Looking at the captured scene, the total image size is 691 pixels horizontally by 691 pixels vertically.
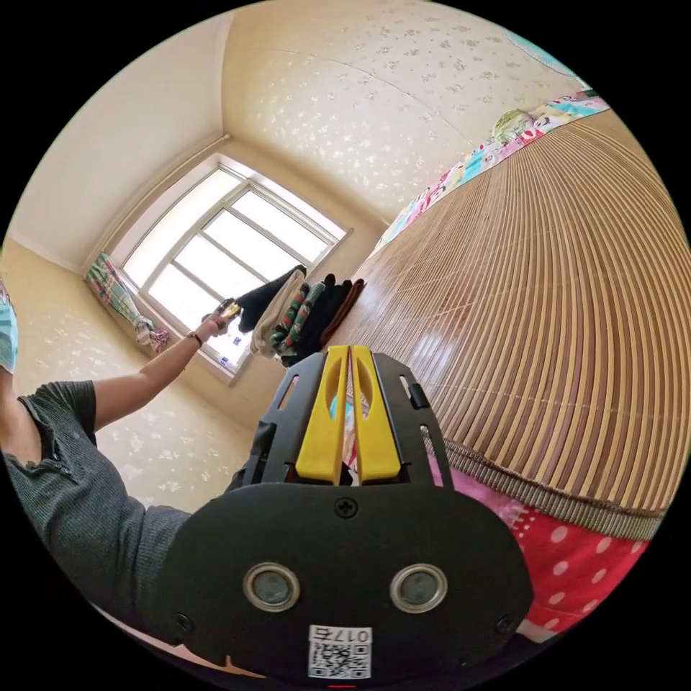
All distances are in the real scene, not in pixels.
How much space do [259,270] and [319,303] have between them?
1435 millimetres

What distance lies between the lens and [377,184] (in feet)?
4.386

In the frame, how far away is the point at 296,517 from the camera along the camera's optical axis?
4.1cm

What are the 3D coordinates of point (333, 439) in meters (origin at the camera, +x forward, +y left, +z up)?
(0.068, 0.003, -0.031)

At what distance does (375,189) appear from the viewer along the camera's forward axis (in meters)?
1.395

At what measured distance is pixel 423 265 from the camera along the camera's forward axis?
0.337 metres

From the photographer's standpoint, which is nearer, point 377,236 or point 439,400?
point 439,400

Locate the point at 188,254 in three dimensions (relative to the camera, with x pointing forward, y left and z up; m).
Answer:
(1.531, 1.552, 0.971)

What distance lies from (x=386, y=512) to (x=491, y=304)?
17.4 cm

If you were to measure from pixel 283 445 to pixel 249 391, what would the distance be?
1719 millimetres

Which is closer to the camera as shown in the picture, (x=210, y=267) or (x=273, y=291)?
(x=273, y=291)

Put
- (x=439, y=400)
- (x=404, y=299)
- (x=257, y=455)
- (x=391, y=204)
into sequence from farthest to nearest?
1. (x=391, y=204)
2. (x=404, y=299)
3. (x=439, y=400)
4. (x=257, y=455)

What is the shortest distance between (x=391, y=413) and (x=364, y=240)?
6.726 ft

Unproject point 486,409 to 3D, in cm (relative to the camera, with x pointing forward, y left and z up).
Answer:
(9.8, -8.5, -3.4)

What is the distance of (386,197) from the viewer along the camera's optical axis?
1.409 metres

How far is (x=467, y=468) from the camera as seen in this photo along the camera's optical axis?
3.44 inches

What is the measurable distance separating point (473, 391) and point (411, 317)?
0.541 ft

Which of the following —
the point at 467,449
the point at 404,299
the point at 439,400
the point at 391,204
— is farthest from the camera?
the point at 391,204

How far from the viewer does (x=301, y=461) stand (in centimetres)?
6.1

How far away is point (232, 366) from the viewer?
1559 mm

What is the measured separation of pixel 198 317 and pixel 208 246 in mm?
729

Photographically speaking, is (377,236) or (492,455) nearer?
(492,455)

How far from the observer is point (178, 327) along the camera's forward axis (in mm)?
1486
